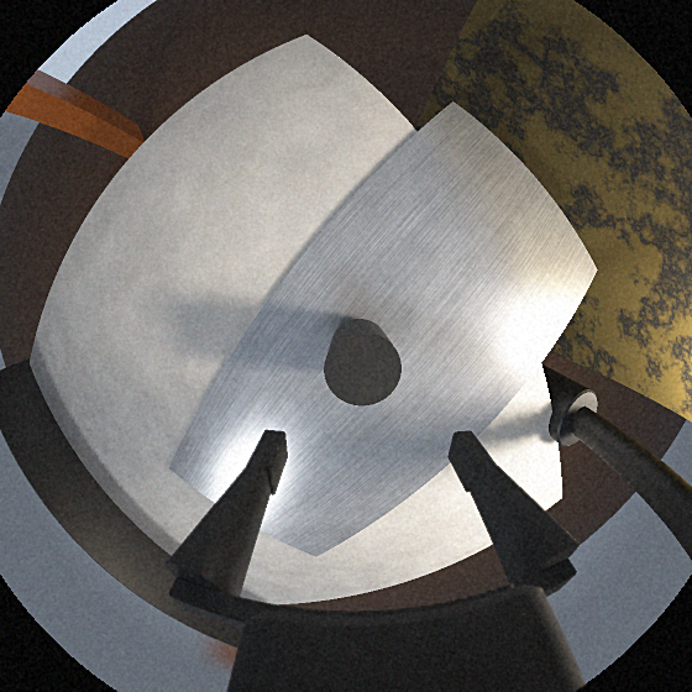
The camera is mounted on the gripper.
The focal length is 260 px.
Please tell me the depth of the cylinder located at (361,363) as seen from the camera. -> 17.6 centimeters
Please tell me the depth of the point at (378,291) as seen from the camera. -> 23.1 centimeters
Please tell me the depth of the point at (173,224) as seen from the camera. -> 21.7 centimeters
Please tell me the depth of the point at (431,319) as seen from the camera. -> 23.6 centimeters
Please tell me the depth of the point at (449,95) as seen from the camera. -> 38.3 centimeters
